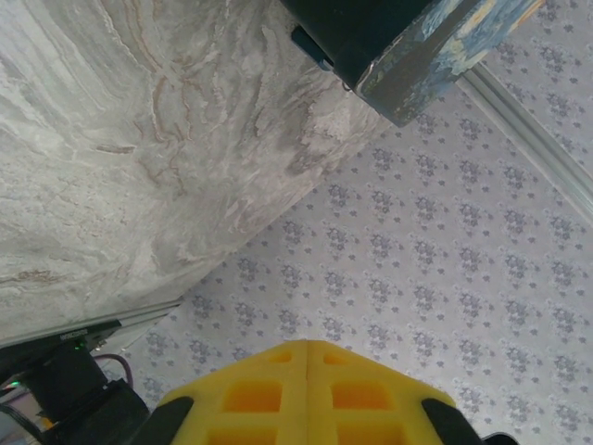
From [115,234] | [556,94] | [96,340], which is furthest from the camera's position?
[556,94]

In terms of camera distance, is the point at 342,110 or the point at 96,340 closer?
the point at 342,110

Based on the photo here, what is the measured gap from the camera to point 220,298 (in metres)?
0.718

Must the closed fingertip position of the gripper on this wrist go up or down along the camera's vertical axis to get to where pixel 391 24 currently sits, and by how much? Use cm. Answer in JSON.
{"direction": "up", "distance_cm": 10.4}

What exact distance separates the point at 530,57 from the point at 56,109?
0.706m

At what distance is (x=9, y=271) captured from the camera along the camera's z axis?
0.222 meters

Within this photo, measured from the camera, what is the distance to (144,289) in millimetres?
458

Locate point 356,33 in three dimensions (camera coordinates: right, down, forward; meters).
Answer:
(0.020, -0.069, 0.132)

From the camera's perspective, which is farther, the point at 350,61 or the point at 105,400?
the point at 105,400

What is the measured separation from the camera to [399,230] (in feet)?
2.348

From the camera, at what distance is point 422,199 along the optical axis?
72.0 centimetres

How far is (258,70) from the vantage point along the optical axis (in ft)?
0.744

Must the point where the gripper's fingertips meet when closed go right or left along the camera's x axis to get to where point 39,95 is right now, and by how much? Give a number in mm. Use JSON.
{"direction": "left", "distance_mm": 102}

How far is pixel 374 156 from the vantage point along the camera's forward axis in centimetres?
73.4

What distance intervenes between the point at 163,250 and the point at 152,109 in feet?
0.747

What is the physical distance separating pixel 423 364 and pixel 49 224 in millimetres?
664

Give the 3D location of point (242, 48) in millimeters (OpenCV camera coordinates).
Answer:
(-32, -95, 197)

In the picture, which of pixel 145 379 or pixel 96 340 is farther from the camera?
pixel 145 379

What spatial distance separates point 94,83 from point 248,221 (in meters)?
0.391

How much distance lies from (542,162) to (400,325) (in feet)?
1.384

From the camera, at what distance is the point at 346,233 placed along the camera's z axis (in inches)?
28.37

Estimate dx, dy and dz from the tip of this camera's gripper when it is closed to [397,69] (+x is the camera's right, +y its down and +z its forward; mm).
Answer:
(40, -100, 61)

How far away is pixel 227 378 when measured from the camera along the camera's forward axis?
0.070 m

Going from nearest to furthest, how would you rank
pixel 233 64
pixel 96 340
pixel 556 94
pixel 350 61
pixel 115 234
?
pixel 350 61, pixel 233 64, pixel 115 234, pixel 96 340, pixel 556 94

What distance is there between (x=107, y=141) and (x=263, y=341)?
1.928ft

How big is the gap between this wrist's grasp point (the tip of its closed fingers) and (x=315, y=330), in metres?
0.635

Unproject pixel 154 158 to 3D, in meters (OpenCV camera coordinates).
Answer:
(-0.093, -0.041, 0.229)
